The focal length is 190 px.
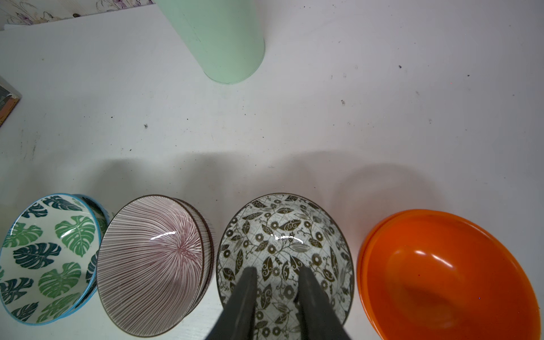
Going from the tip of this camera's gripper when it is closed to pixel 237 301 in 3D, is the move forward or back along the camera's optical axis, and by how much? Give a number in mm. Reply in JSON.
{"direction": "back", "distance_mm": 23}

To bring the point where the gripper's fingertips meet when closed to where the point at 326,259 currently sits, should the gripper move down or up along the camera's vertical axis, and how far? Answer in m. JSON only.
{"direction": "down", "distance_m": 0.031}

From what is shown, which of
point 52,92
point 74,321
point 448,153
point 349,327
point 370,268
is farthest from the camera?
point 52,92

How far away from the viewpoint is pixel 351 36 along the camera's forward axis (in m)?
0.275

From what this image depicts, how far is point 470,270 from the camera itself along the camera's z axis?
0.163 metres

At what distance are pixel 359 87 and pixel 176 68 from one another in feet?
0.927

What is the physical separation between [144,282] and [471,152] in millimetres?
387

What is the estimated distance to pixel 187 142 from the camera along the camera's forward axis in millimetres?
278

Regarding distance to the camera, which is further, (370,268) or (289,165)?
(289,165)

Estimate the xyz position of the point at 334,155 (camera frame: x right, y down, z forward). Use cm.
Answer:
(7.8, -1.6, 24.3)

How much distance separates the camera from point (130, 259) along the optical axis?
7.89 inches

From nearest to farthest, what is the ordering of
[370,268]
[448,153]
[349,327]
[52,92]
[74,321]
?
[370,268] < [349,327] < [448,153] < [74,321] < [52,92]

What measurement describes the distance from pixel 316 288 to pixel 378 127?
22.4 cm

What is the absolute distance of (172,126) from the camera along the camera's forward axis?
0.944ft

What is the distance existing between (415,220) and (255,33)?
267 millimetres

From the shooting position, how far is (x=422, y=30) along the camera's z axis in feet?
0.857

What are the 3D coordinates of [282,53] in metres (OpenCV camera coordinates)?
(0.014, -0.162, 0.286)

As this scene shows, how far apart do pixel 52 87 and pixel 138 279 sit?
1.260 ft

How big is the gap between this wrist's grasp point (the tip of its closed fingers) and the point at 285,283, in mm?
117

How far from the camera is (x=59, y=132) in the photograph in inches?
12.56

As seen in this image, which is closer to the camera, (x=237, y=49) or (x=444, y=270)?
(x=444, y=270)

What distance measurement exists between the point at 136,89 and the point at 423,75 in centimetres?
42.5

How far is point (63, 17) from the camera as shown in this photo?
0.408m

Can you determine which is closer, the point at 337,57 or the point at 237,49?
the point at 237,49

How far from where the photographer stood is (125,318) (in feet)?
0.558

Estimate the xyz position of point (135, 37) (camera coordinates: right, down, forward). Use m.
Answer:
(-0.246, -0.218, 0.338)

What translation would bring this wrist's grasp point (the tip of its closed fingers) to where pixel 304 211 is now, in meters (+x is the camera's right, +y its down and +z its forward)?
(0.030, -0.013, 0.089)
